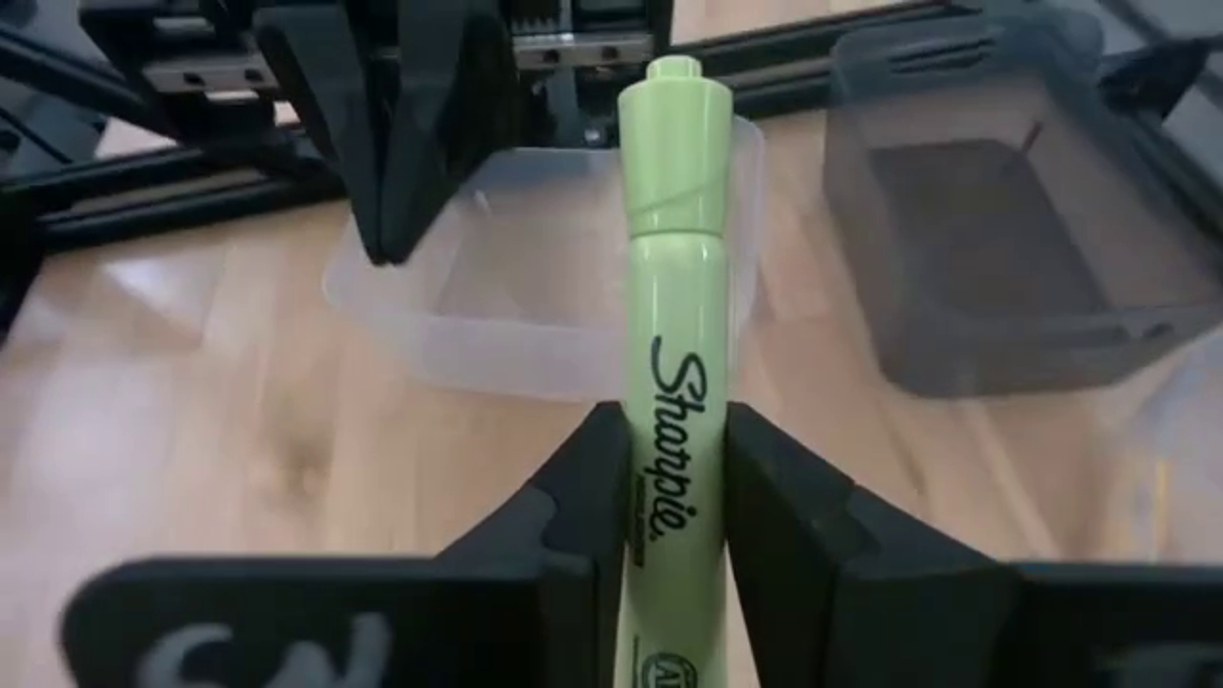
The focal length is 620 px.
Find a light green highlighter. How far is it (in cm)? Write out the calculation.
Pixel: (677, 113)
Edge pixels: (628, 371), (726, 371)
Size in pixels = 726 - 628 = 98 px
Physical size: about 1.5 cm
Depth = focal length * physical size / size in pixels = 620 * 1.5 / 98 = 9.5 cm
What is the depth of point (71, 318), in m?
0.40
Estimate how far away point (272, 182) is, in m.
0.42
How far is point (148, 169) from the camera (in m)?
0.44
